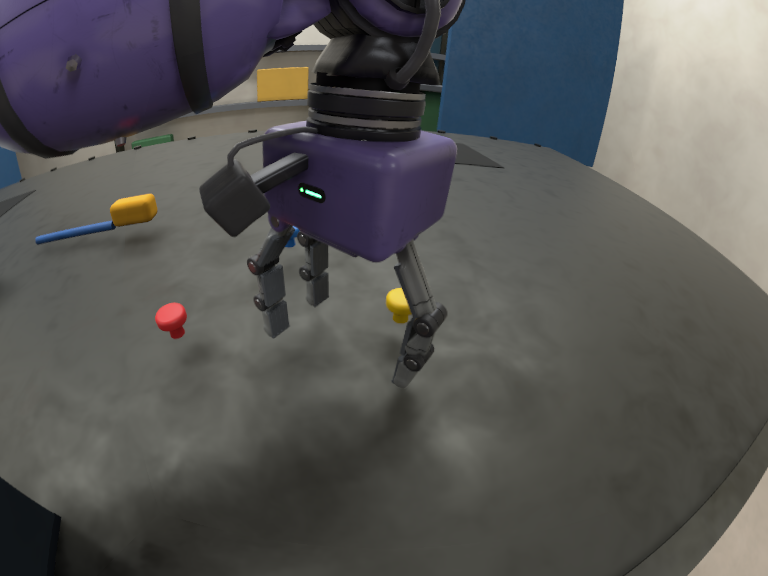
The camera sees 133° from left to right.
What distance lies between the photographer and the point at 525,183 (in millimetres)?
793

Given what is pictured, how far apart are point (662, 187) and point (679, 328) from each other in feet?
10.62

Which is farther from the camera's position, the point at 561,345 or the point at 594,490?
the point at 561,345

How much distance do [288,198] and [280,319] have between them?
0.13m

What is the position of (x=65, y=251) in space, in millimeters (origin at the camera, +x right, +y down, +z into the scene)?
(-561, -64, 391)

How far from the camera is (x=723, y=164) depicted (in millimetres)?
1614

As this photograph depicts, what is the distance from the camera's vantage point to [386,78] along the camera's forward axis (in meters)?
0.13

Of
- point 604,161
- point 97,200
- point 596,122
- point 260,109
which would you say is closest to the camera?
point 97,200

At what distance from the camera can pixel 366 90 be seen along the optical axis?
132 mm

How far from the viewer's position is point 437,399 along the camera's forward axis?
0.841ft

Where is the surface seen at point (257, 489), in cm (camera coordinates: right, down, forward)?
(-8.4, 13.4, 18.1)

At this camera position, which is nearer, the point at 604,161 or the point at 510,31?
the point at 510,31

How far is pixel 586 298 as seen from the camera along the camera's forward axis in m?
0.39

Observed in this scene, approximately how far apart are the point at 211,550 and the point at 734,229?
3.44 m

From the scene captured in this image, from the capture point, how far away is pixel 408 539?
16.4cm

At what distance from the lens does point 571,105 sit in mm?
1990

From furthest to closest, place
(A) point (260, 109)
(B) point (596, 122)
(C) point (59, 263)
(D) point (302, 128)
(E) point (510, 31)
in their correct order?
(A) point (260, 109) → (B) point (596, 122) → (E) point (510, 31) → (C) point (59, 263) → (D) point (302, 128)

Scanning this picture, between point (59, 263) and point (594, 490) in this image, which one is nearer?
point (594, 490)

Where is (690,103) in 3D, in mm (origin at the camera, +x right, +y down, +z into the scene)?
(2822, -1699, 1769)

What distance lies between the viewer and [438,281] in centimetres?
39.2

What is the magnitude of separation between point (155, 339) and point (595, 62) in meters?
2.99

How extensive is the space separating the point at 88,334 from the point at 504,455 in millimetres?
427

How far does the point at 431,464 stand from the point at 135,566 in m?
0.22
